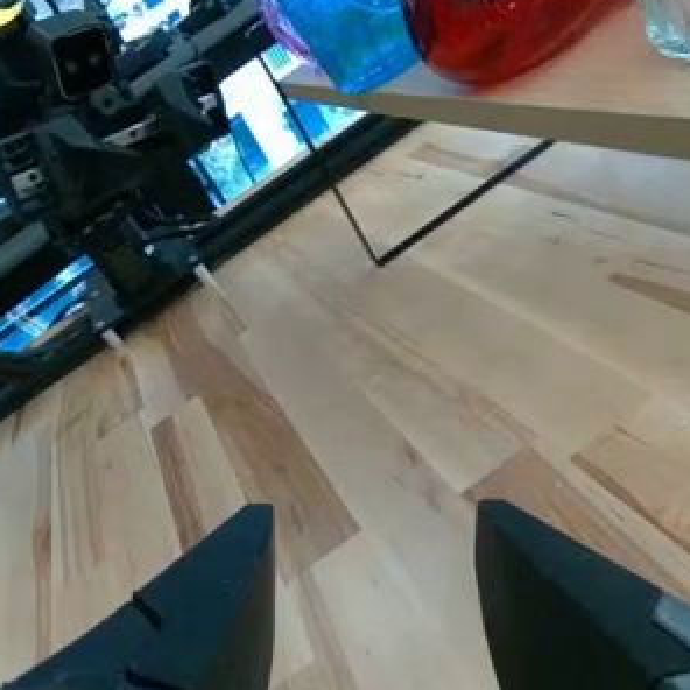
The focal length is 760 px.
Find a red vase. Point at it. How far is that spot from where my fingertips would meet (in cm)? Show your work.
Where the fingertips would meet: at (381, 533), depth ≈ 10.9 cm
Red vase: at (490, 29), depth ≈ 24.0 cm
Ahead = object depth - fingertip depth = 24.0 - 10.9 = 13.1 cm
Right of the fingertips ≈ 4.8 cm
Down from the fingertips ≈ -13.8 cm
Distance = √(ahead² + right² + down²) = √(13.1² + 4.8² + (-13.8)²) = 19.6 cm
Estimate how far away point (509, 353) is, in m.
0.395
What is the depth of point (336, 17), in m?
0.326
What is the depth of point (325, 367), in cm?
48.4
